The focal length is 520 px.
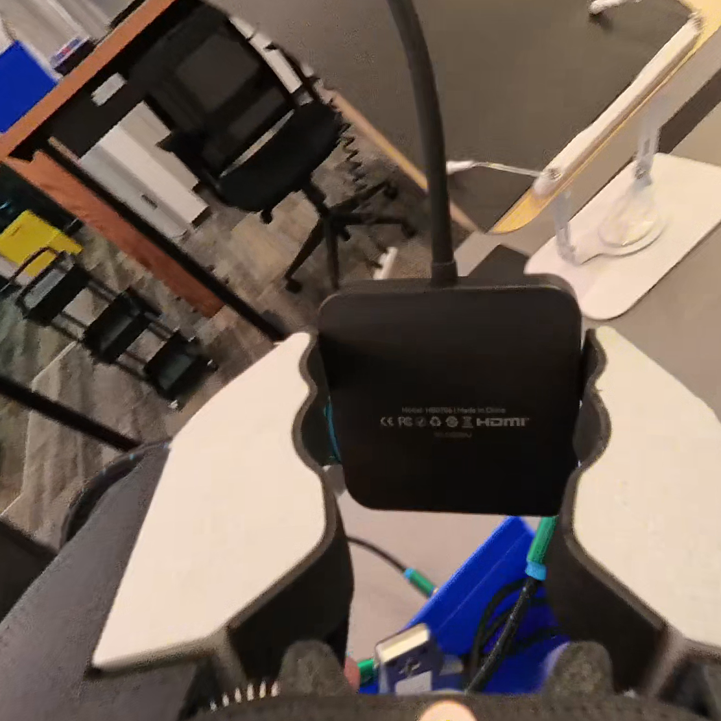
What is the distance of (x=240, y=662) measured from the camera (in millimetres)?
66

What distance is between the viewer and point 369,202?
2591 mm

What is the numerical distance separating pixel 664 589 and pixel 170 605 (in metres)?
0.061

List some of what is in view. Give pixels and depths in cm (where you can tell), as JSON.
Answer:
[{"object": "blue bin", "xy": [475, 602], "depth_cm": 37.8}, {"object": "black switch", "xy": [452, 399], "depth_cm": 12.1}, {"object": "black pigtail cable", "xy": [401, 23]}]

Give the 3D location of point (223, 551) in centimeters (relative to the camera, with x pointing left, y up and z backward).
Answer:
(1.7, -2.6, -7.5)

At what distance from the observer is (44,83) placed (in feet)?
4.699

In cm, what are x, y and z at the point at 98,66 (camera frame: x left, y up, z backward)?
(59.7, 70.4, -141.1)

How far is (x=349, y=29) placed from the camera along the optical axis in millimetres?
500

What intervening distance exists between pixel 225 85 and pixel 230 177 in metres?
0.330

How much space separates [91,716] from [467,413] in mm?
86

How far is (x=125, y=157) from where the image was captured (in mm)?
3721

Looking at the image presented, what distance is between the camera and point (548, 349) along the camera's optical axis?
0.110 m

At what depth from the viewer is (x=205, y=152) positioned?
2.212m

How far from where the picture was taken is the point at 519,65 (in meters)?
0.459
